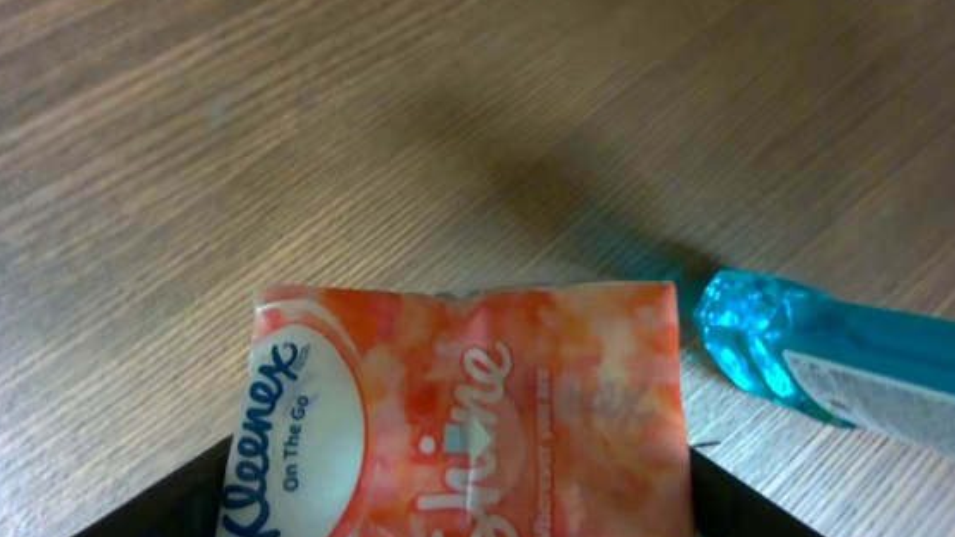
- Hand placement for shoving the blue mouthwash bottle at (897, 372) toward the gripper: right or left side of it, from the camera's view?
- Right
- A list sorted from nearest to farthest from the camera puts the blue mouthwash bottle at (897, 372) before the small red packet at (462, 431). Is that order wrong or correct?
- Wrong
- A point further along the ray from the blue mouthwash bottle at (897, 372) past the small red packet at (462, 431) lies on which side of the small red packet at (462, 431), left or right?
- Left
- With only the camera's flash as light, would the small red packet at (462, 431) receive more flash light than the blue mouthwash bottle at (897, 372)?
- Yes
